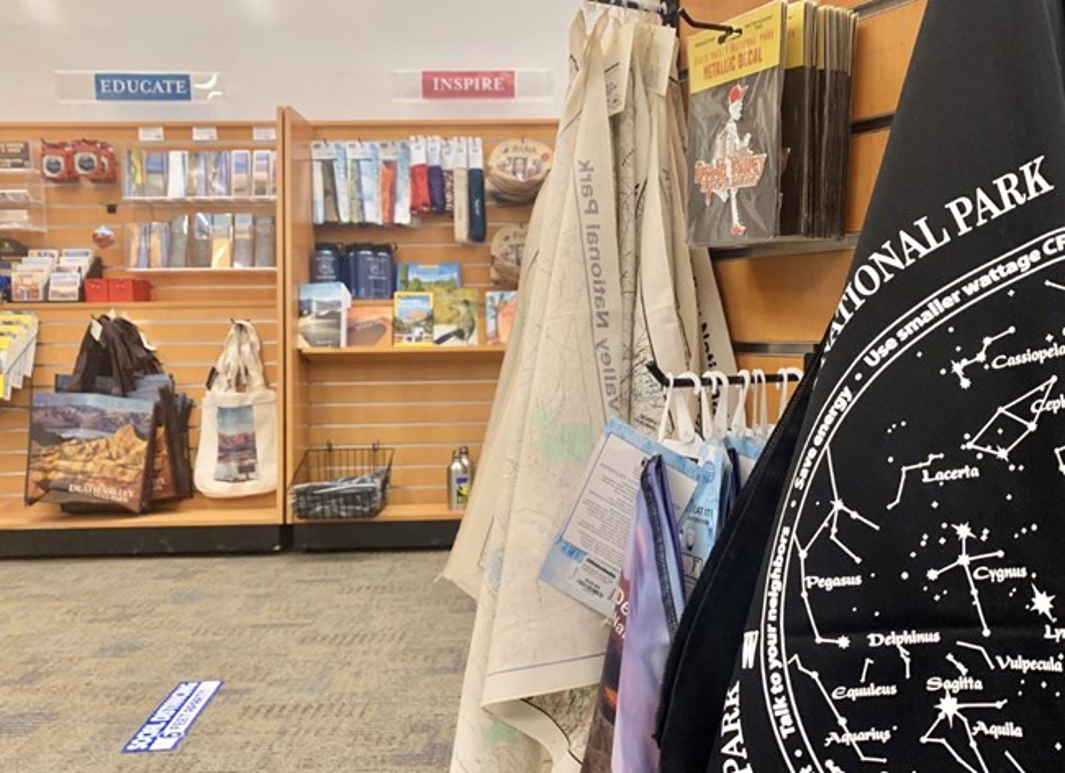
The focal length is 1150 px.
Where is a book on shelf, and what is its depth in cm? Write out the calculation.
Position in the image: (323, 315)
Edge pixels: (318, 344), (328, 282)
Size in pixels = √((328 - 318)² + (344 - 282)²) = 63 px
Physical size ≈ 22.3 cm
Distance = focal length × physical size / size in pixels = 1150 × 22.3 / 63 = 407.1 cm
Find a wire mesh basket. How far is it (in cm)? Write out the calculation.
Position in the image: (341, 482)
Edge pixels: (289, 497), (390, 469)
Size in pixels = √((390 - 289)² + (497 - 469)²) = 105 px
Physical size ≈ 36.8 cm
Distance = focal length × physical size / size in pixels = 1150 × 36.8 / 105 = 403.0 cm
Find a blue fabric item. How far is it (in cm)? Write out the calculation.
Position in the image: (477, 205)
Edge pixels: (475, 169), (479, 241)
Size in pixels = √((479 - 475)² + (241 - 169)²) = 72 px
Physical size ≈ 26.1 cm
Distance = focal length × physical size / size in pixels = 1150 × 26.1 / 72 = 416.9 cm
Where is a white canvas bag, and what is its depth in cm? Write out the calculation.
Position in the image: (238, 423)
Edge pixels: (231, 497), (243, 321)
Size in pixels = √((243 - 231)² + (497 - 321)²) = 176 px
Physical size ≈ 62.6 cm
Distance = focal length × physical size / size in pixels = 1150 × 62.6 / 176 = 409.0 cm
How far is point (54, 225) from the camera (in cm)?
434.5
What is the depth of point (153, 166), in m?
4.27
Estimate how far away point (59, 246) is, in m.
4.34
